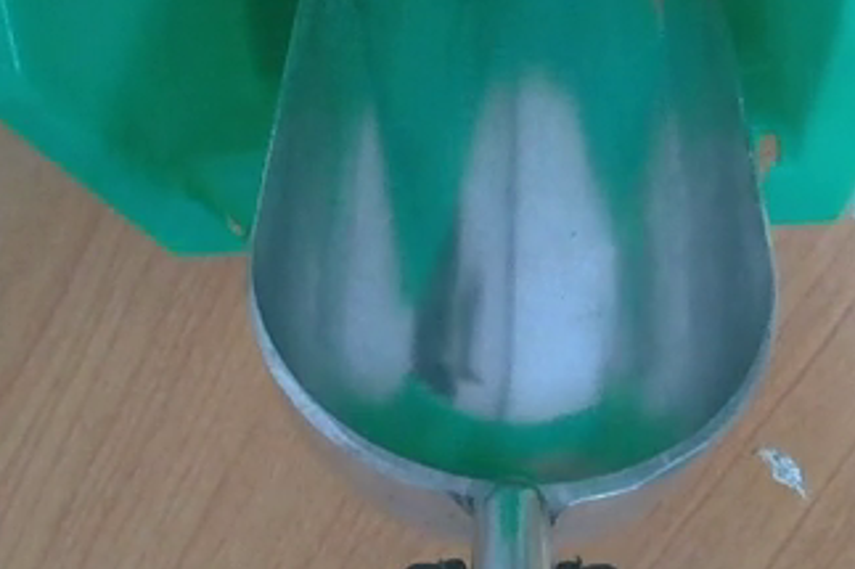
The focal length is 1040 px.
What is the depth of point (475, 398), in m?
0.10
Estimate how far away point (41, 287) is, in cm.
23.0
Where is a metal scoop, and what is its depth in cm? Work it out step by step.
Location: (512, 273)
Endpoints: (289, 394), (747, 394)
Apparent span = 747 - 289 = 458 px
Physical span ≈ 4.8 cm
Distance from the camera = focal length × physical span / apparent span = 1040 × 4.8 / 458 = 10.9 cm
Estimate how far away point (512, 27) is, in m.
0.12
